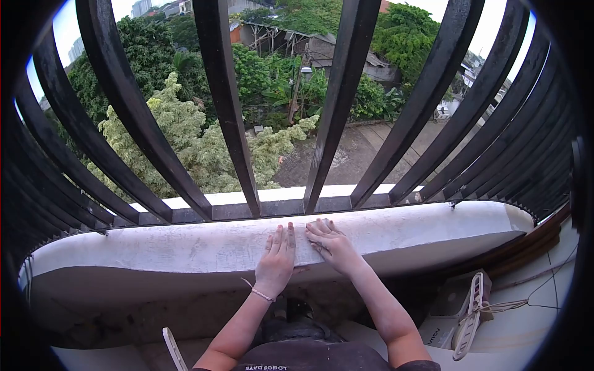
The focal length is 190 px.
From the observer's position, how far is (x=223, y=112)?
159mm

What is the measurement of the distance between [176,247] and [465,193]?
0.918 m

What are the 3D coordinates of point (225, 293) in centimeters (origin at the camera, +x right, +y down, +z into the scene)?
(-74.1, 116.7, 171.7)

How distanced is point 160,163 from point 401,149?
33.2 centimetres

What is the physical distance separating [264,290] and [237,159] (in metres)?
0.300

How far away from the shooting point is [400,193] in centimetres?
39.7

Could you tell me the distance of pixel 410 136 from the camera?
0.696ft

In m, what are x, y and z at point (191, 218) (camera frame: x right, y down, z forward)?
(-0.239, 0.078, 0.390)

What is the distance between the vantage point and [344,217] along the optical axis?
49.2 cm

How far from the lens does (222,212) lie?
405 millimetres

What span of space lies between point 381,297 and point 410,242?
22.3 centimetres

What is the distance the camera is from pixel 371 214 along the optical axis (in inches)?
19.78

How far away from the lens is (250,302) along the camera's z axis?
1.148 ft

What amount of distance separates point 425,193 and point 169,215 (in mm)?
667

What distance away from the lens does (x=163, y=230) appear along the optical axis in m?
0.437

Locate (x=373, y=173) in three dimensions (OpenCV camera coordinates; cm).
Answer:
(14.3, -2.1, 32.2)

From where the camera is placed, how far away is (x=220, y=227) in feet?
1.506
